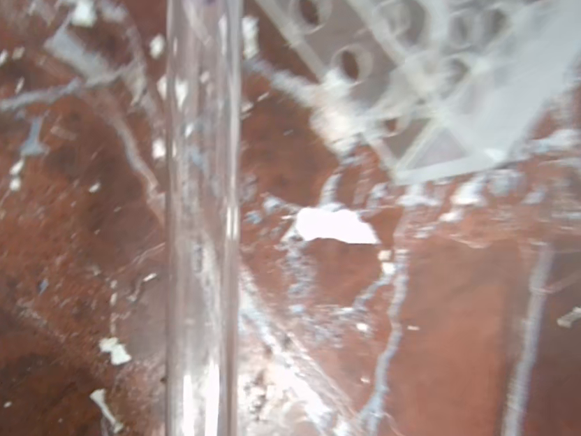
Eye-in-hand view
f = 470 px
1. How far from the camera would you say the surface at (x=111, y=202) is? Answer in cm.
Around 11.9 cm.
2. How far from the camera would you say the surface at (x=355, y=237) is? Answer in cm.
Around 15.3 cm.
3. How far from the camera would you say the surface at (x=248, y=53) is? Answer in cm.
Around 13.9 cm.
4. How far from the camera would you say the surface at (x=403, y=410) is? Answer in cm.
Around 15.8 cm.
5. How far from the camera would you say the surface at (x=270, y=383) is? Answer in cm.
Around 13.7 cm.
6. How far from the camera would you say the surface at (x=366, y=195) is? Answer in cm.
Around 15.6 cm.
